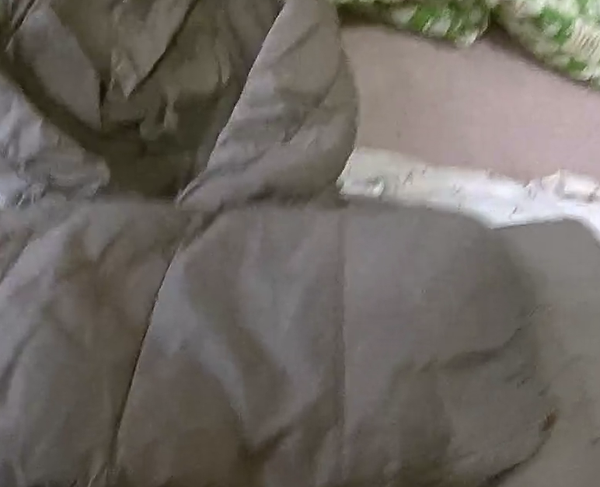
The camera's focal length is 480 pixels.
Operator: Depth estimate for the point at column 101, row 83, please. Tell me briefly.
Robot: From where the picture was taken, the point at column 101, row 83 is about 321mm away.
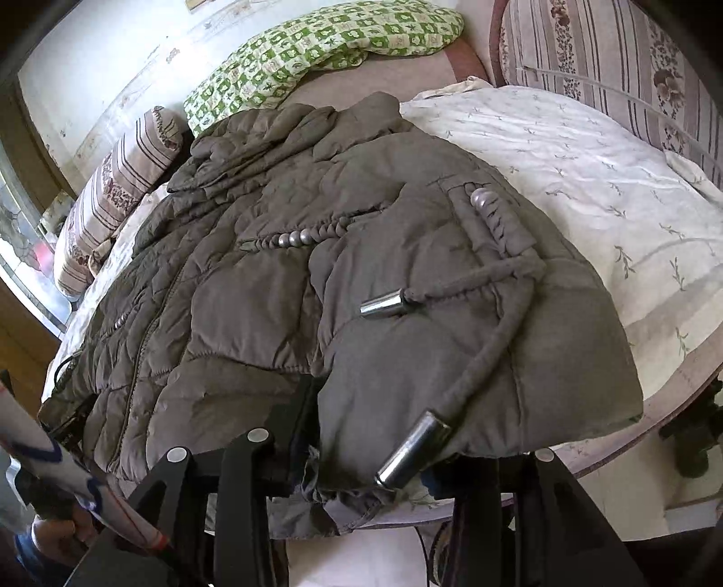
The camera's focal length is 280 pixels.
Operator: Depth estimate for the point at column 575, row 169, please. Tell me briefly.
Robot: From where the picture was taken, the point at column 575, row 169 is about 173mm away.
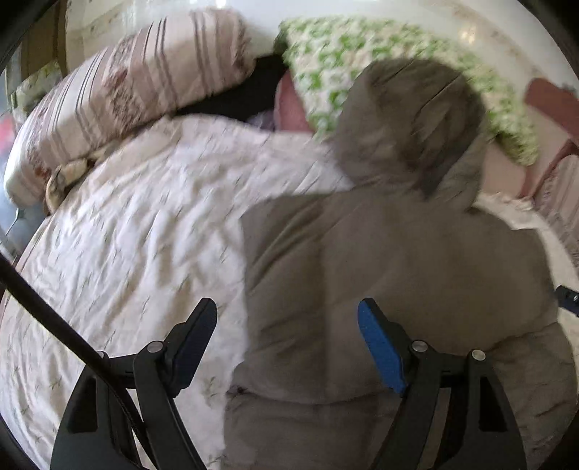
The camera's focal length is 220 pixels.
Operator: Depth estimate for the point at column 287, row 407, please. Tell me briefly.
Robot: From where the picture was taken, the point at column 287, row 407 is about 116mm away.
